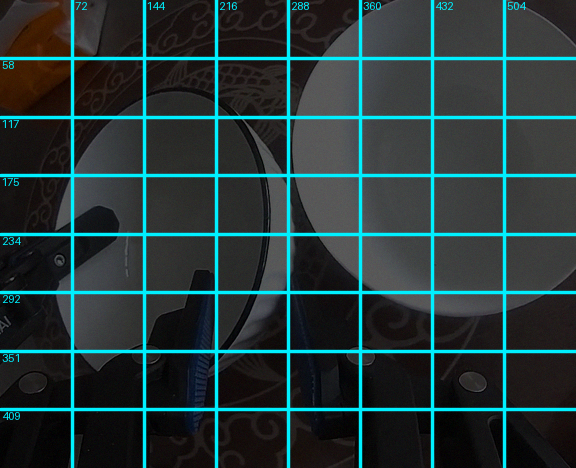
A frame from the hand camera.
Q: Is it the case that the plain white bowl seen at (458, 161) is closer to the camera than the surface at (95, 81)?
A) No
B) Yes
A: B)
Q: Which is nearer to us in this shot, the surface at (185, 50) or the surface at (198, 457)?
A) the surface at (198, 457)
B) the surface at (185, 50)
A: A)
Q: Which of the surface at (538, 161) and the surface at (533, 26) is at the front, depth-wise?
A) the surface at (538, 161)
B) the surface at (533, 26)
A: B)
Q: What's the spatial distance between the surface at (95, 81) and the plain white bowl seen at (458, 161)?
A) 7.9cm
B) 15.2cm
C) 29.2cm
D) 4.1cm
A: C)
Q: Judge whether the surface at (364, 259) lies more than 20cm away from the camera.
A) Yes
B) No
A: B)
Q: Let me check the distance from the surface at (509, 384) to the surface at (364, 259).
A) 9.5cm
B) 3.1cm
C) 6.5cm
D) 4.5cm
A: A)
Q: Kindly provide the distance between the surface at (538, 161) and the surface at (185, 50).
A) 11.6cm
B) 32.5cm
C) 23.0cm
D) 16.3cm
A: C)
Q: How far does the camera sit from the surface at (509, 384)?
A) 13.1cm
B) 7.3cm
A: A)
